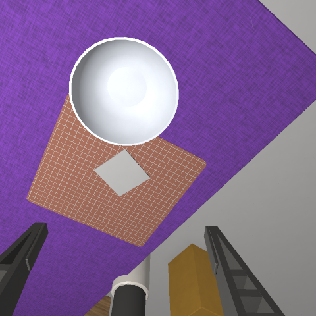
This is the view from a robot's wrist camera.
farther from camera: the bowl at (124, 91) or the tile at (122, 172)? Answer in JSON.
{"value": "tile"}
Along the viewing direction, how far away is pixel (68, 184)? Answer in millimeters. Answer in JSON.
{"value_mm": 482}
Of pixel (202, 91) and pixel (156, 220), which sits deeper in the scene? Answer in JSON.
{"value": "pixel (156, 220)"}
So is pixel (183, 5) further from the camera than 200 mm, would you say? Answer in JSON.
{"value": true}
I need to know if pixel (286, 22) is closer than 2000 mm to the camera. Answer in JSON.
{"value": true}
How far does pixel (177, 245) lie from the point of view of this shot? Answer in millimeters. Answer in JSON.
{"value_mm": 1881}
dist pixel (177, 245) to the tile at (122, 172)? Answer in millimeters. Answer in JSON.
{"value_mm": 1546}
